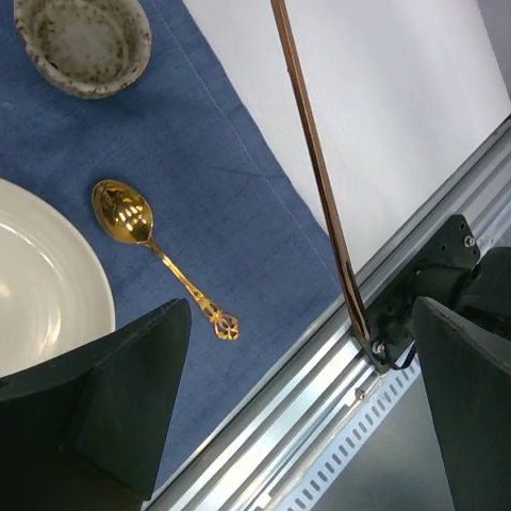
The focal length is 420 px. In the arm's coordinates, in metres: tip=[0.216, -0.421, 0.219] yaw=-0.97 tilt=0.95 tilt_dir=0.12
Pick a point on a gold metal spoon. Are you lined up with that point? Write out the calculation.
Gold metal spoon: at (122, 210)
Going straight down, the gripper lands at: (163, 268)
Error right in the picture ≈ -0.030 m
Error up in the picture ≈ 0.043 m
Picture right, in the arm's axes = (cos(yaw), sin(yaw)) = (cos(-0.97), sin(-0.97)) = (0.565, -0.825)
Picture up, in the arm's axes = (-sin(yaw), cos(yaw)) = (0.825, 0.565)
Move = error right × picture right + error up × picture up = -0.030 × (0.565, -0.825) + 0.043 × (0.825, 0.565) = (0.019, 0.049) m
Target = tip + move = (0.216, -0.421) + (0.019, 0.049) = (0.235, -0.372) m
Length of the move = √(0.019² + 0.049²) = 0.053 m
Lined up (within 0.02 m)? 0.053 ≥ 0.02, so no
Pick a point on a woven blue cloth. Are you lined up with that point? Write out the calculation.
Woven blue cloth: at (179, 137)
Going straight down, the gripper lands at: (163, 268)
Error right in the picture ≈ 0.011 m
Error up in the picture ≈ 0.097 m
Picture right, in the arm's axes = (cos(yaw), sin(yaw)) = (cos(-0.97), sin(-0.97)) = (0.565, -0.825)
Picture up, in the arm's axes = (-sin(yaw), cos(yaw)) = (0.825, 0.565)
Move = error right × picture right + error up × picture up = 0.011 × (0.565, -0.825) + 0.097 × (0.825, 0.565) = (0.086, 0.046) m
Target = tip + move = (0.216, -0.421) + (0.086, 0.046) = (0.302, -0.375) m
Length of the move = √(0.086² + 0.046²) = 0.098 m
Lined up (within 0.02 m)? 0.098 ≥ 0.02, so no
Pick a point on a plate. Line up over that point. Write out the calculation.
Plate: at (30, 286)
Going straight down, the gripper lands at: (163, 268)
Error right in the picture ≈ -0.086 m
Error up in the picture ≈ -0.007 m
Picture right, in the arm's axes = (cos(yaw), sin(yaw)) = (cos(-0.97), sin(-0.97)) = (0.565, -0.825)
Picture up, in the arm's axes = (-sin(yaw), cos(yaw)) = (0.825, 0.565)
Move = error right × picture right + error up × picture up = -0.086 × (0.565, -0.825) + (-0.007) × (0.825, 0.565) = (-0.054, 0.067) m
Target = tip + move = (0.216, -0.421) + (-0.054, 0.067) = (0.162, -0.354) m
Length of the move = √((-0.054)² + 0.067²) = 0.086 m
Lined up before the move (within 0.02 m)? 0.086 ≥ 0.02, so no
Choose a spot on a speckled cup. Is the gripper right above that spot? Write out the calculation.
Speckled cup: at (89, 47)
Going straight down, the gripper lands at: (163, 268)
Error right in the picture ≈ -0.048 m
Error up in the picture ≈ 0.149 m
Picture right, in the arm's axes = (cos(yaw), sin(yaw)) = (cos(-0.97), sin(-0.97)) = (0.565, -0.825)
Picture up, in the arm's axes = (-sin(yaw), cos(yaw)) = (0.825, 0.565)
Move = error right × picture right + error up × picture up = -0.048 × (0.565, -0.825) + 0.149 × (0.825, 0.565) = (0.096, 0.124) m
Target = tip + move = (0.216, -0.421) + (0.096, 0.124) = (0.312, -0.297) m
Length of the move = √(0.096² + 0.124²) = 0.157 m
Lined up (within 0.02 m)? 0.157 ≥ 0.02, so no
